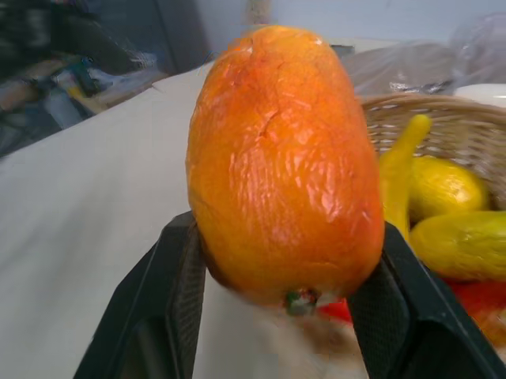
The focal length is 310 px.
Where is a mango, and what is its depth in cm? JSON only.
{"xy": [285, 158], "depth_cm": 6.3}
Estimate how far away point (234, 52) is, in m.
0.086
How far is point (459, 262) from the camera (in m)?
0.170
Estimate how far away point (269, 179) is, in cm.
6.3
